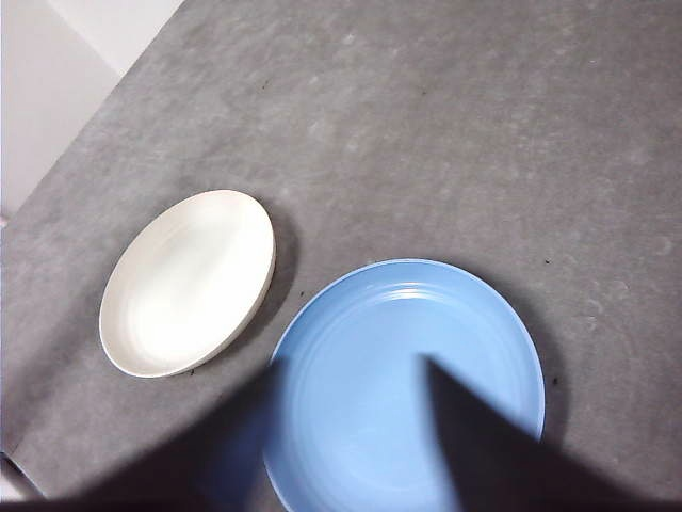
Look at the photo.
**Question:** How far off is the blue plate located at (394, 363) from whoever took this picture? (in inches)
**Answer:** 13.8 in

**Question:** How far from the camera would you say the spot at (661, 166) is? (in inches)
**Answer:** 13.7 in

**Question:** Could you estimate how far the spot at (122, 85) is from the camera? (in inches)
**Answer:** 30.7 in

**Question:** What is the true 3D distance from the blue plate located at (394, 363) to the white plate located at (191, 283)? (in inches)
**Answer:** 9.4 in

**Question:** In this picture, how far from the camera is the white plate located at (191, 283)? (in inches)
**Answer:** 19.0 in

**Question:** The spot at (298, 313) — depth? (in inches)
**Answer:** 14.8 in

